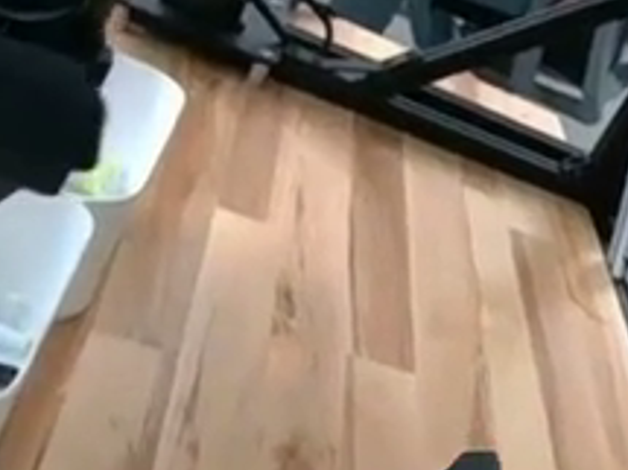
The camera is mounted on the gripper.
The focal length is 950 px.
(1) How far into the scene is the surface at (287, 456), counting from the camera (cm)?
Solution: 46.4 cm
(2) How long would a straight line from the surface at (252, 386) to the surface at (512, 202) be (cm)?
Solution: 36.5 cm
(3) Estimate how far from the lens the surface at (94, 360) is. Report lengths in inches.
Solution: 18.6 in
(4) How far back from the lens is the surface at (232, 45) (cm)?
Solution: 77.0 cm
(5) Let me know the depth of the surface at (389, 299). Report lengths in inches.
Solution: 23.9 in
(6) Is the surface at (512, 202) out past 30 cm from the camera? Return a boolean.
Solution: True
